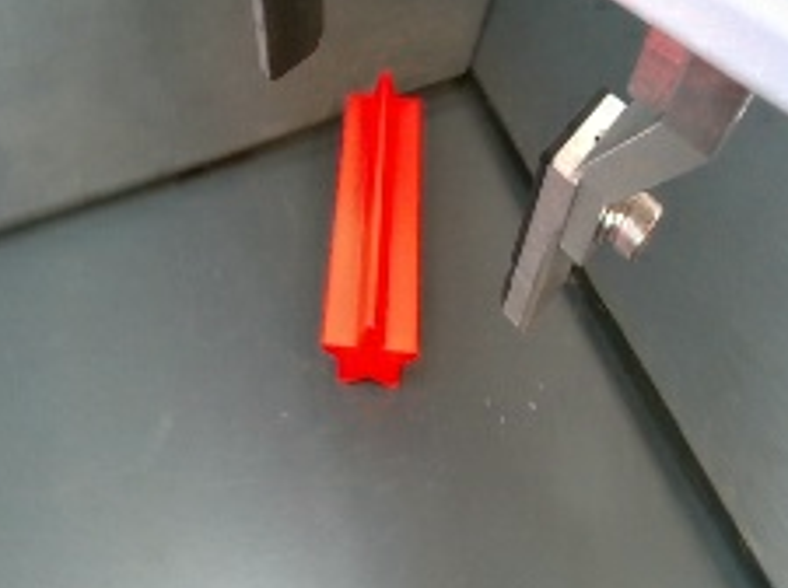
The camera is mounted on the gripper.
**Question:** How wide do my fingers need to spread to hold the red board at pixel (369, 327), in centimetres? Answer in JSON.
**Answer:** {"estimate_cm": 3.3}

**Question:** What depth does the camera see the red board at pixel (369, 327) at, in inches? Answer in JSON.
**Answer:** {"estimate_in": 7.4}

